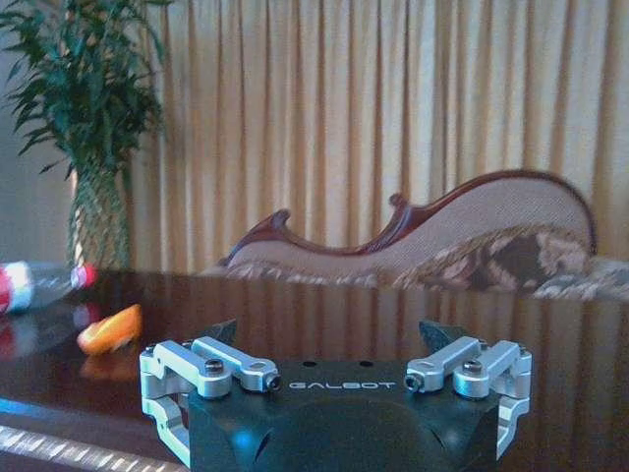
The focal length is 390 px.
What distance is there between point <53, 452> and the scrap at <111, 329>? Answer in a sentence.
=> It's about 4.4 inches.
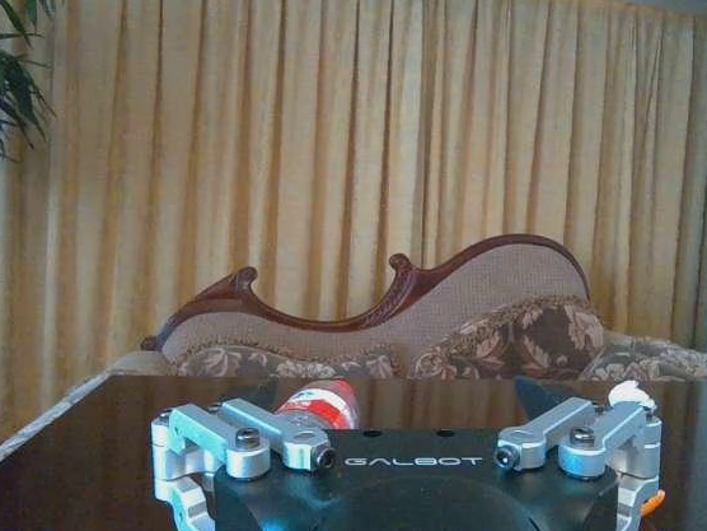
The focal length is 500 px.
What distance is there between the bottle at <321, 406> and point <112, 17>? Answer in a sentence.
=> It's about 94.0 inches.
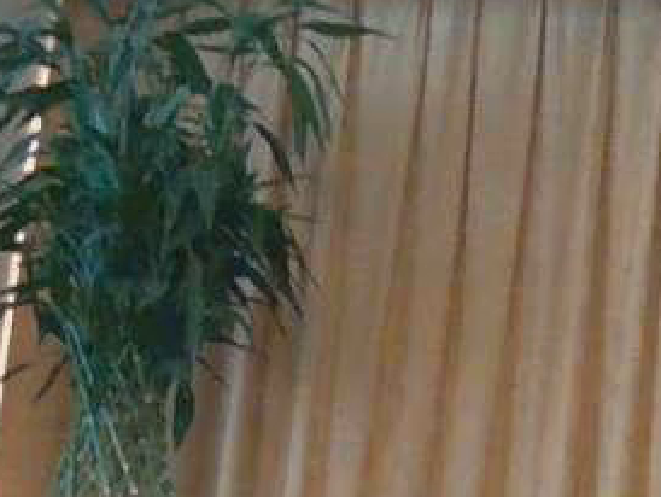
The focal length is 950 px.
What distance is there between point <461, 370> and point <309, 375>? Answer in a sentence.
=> It's about 16.8 inches.
